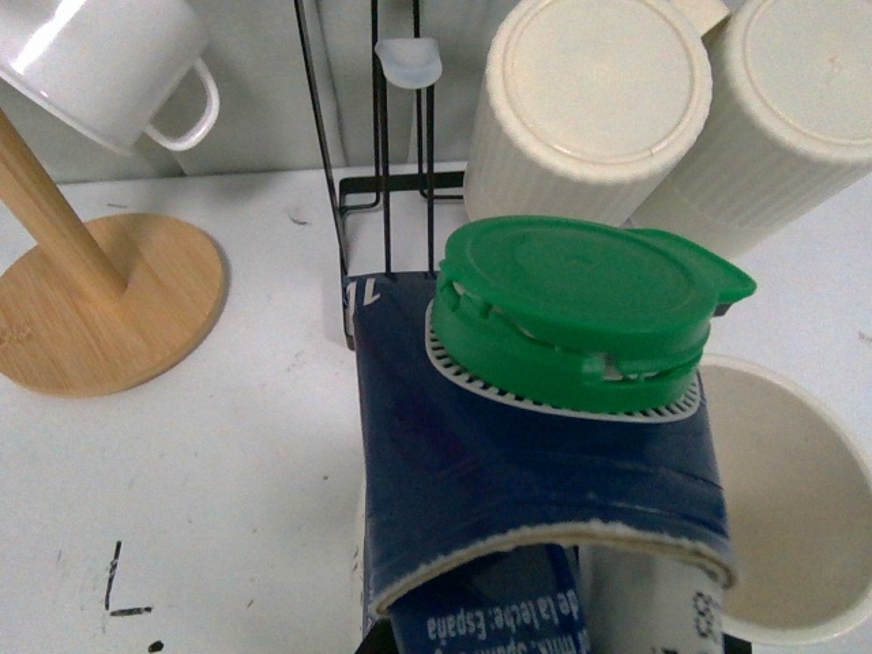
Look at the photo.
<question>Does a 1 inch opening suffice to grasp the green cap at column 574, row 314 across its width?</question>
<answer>no</answer>
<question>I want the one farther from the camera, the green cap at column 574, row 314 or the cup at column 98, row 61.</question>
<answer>Looks like the cup.</answer>
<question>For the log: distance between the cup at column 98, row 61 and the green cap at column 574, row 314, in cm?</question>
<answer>roughly 22.6 centimetres</answer>
